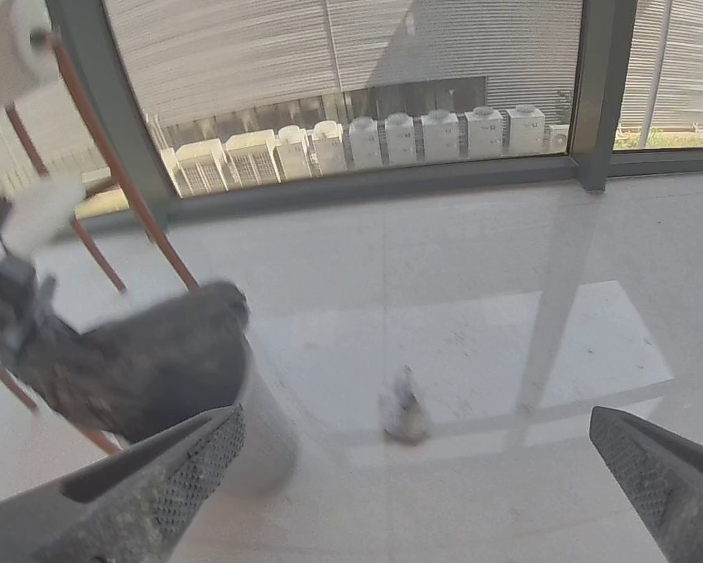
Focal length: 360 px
> Which is the more distant of the spot at pixel x=190, y=199 and the spot at pixel x=337, y=448?
the spot at pixel x=190, y=199
> What's the depth of the spot at pixel x=427, y=331 in this frame? (in cm)
75.7cm
> depth check: the spot at pixel x=293, y=342 vs the spot at pixel x=191, y=130, which is farther
the spot at pixel x=191, y=130
> Give me the direct distance from the spot at pixel x=190, y=199 to the spot at pixel x=510, y=420. (in cm)
122.4cm
> Does the spot at pixel x=312, y=386 lie beyond 30cm of the camera? Answer yes or no.
yes
> In this image, is the spot at pixel x=510, y=420 over 120cm away from the camera? Answer yes or no.
no
